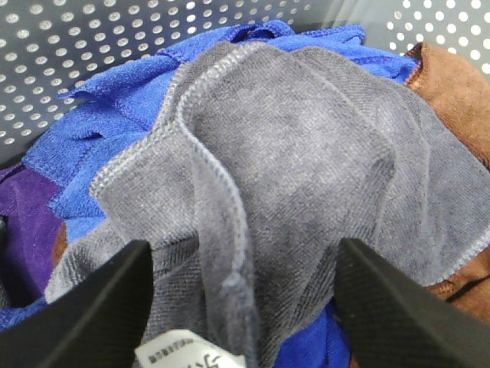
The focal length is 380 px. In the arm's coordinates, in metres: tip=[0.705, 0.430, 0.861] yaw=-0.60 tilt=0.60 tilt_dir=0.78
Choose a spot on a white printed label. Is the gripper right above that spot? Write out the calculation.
White printed label: at (184, 353)
Where the gripper would land: (243, 266)
Offset right in the image ≈ -0.017 m
Offset up in the image ≈ -0.023 m
Image right, in the arm's axes = (cos(yaw), sin(yaw)) = (cos(-0.60), sin(-0.60)) = (0.825, -0.565)
Image up, in the arm's axes = (-sin(yaw), cos(yaw)) = (0.565, 0.825)
Move = offset right × image right + offset up × image up = -0.017 × (0.825, -0.565) + (-0.023) × (0.565, 0.825) = (-0.027, -0.009) m
Target = tip + move = (0.705, 0.430) + (-0.027, -0.009) = (0.678, 0.421) m
Distance to move = √((-0.027)² + (-0.009)²) = 0.028 m
Lined up (within 0.02 m)? 0.028 ≥ 0.02, so no
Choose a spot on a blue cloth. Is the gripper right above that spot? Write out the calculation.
Blue cloth: at (115, 92)
Where the gripper would land: (243, 266)
Offset right in the image ≈ -0.061 m
Offset up in the image ≈ 0.093 m
Image right, in the arm's axes = (cos(yaw), sin(yaw)) = (cos(-0.60), sin(-0.60)) = (0.825, -0.565)
Image up, in the arm's axes = (-sin(yaw), cos(yaw)) = (0.565, 0.825)
Move = offset right × image right + offset up × image up = -0.061 × (0.825, -0.565) + 0.093 × (0.565, 0.825) = (0.002, 0.111) m
Target = tip + move = (0.705, 0.430) + (0.002, 0.111) = (0.707, 0.541) m
Distance to move = √(0.002² + 0.111²) = 0.111 m
Lined up (within 0.02 m)? 0.111 ≥ 0.02, so no
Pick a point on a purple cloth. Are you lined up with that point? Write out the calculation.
Purple cloth: at (23, 222)
Where the gripper would land: (243, 266)
Offset right in the image ≈ -0.112 m
Offset up in the image ≈ 0.020 m
Image right, in the arm's axes = (cos(yaw), sin(yaw)) = (cos(-0.60), sin(-0.60)) = (0.825, -0.565)
Image up, in the arm's axes = (-sin(yaw), cos(yaw)) = (0.565, 0.825)
Move = offset right × image right + offset up × image up = -0.112 × (0.825, -0.565) + 0.020 × (0.565, 0.825) = (-0.081, 0.080) m
Target = tip + move = (0.705, 0.430) + (-0.081, 0.080) = (0.624, 0.510) m
Distance to move = √((-0.081)² + 0.080²) = 0.114 m
Lined up (within 0.02 m)? 0.114 ≥ 0.02, so no
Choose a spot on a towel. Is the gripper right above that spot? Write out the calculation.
Towel: at (306, 153)
Where the gripper would land: (243, 266)
Offset right in the image ≈ 0.027 m
Offset up in the image ≈ 0.042 m
Image right, in the arm's axes = (cos(yaw), sin(yaw)) = (cos(-0.60), sin(-0.60)) = (0.825, -0.565)
Image up, in the arm's axes = (-sin(yaw), cos(yaw)) = (0.565, 0.825)
Move = offset right × image right + offset up × image up = 0.027 × (0.825, -0.565) + 0.042 × (0.565, 0.825) = (0.046, 0.019) m
Target = tip + move = (0.705, 0.430) + (0.046, 0.019) = (0.751, 0.449) m
Distance to move = √(0.046² + 0.019²) = 0.050 m
Lined up (within 0.02 m)? 0.050 ≥ 0.02, so no
